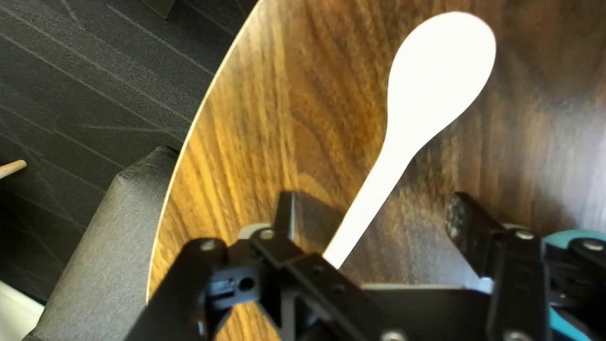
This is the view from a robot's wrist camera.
Estimate the distance that separates pixel (219,113) and pixel (466,29). I need it in centimetres. Round it. Return JSON.
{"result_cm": 10}
Estimate the distance that separates pixel (164,244) and pixel (448,200). I need it in centimetres. Round it. Return JSON.
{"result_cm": 14}
Estimate the distance that separates pixel (41,289) and pixel (468,149). I need it in centimetres. Round it. Return JSON.
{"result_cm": 194}
In terms of depth, which comes first from the camera: pixel (164,244) or pixel (43,64)? Return JSON.
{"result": "pixel (164,244)"}
What's the camera's distance to pixel (468,149), in centimetres? Round it. Return JSON.
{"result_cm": 16}
Of pixel (41,289) and pixel (448,200), which is a longer way from the camera? Return JSON.
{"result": "pixel (41,289)"}
